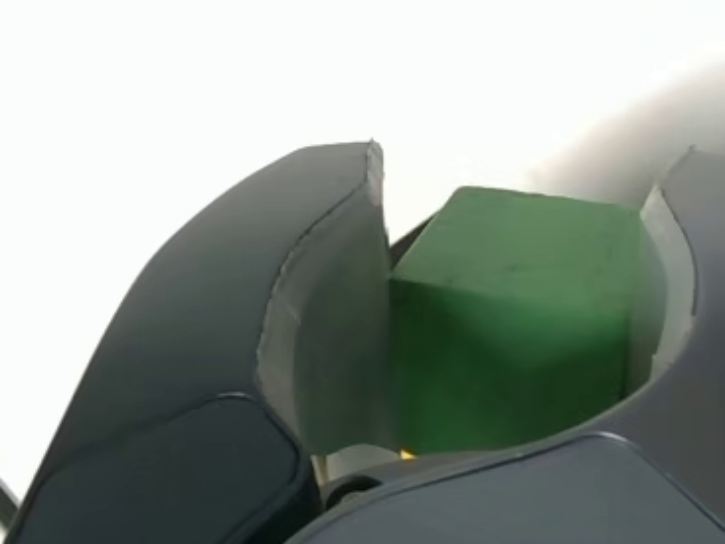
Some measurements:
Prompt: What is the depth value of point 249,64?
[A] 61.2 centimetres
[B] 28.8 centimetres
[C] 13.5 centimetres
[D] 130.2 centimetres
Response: B

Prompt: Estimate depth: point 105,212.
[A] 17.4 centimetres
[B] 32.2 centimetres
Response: B

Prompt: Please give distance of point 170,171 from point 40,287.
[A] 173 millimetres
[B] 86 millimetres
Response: B

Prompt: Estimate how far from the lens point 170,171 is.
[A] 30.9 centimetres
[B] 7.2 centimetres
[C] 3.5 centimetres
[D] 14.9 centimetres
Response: A

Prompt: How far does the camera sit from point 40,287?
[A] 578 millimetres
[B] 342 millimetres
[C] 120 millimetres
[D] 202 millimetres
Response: B

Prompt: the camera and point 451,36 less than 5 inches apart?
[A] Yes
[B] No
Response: B

